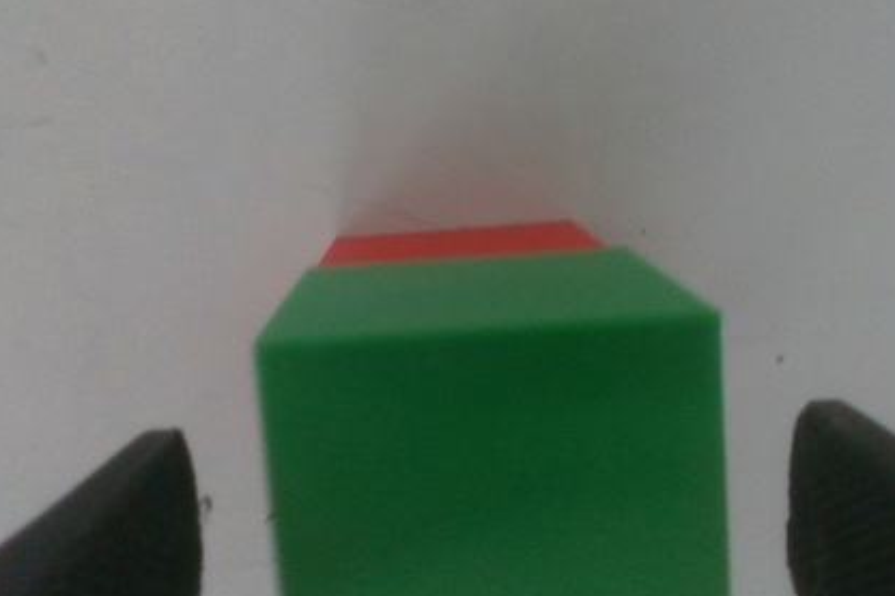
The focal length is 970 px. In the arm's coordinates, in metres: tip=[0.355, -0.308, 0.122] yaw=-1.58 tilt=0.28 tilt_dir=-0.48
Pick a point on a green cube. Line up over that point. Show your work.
Green cube: at (495, 435)
Spot straight below the gripper: (504, 493)
Offset right in the picture ≈ -0.001 m
Offset up in the picture ≈ 0.007 m
Picture right, in the arm's axes = (cos(yaw), sin(yaw)) = (cos(-1.58), sin(-1.58)) = (-0.009, -1.000)
Picture up, in the arm's axes = (-sin(yaw), cos(yaw)) = (1.000, -0.009)
Move = offset right × picture right + offset up × picture up = -0.001 × (-0.009, -1.000) + 0.007 × (1.000, -0.009) = (0.007, 0.001) m
New position = tip + move = (0.355, -0.308) + (0.007, 0.001) = (0.362, -0.307) m
Distance to move = √(0.007² + 0.001²) = 0.007 m
Already lined up (within 0.02 m)? 0.007 < 0.02, so yes
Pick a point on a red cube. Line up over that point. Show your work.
Red cube: at (457, 242)
Spot straight below the gripper: (504, 493)
Offset right in the picture ≈ 0.002 m
Offset up in the picture ≈ 0.024 m
Picture right, in the arm's axes = (cos(yaw), sin(yaw)) = (cos(-1.58), sin(-1.58)) = (-0.009, -1.000)
Picture up, in the arm's axes = (-sin(yaw), cos(yaw)) = (1.000, -0.009)
Move = offset right × picture right + offset up × picture up = 0.002 × (-0.009, -1.000) + 0.024 × (1.000, -0.009) = (0.024, -0.002) m
New position = tip + move = (0.355, -0.308) + (0.024, -0.002) = (0.379, -0.310) m
Distance to move = √(0.024² + (-0.002)²) = 0.024 m
Already lined up (within 0.02 m)? 0.024 ≥ 0.02, so no
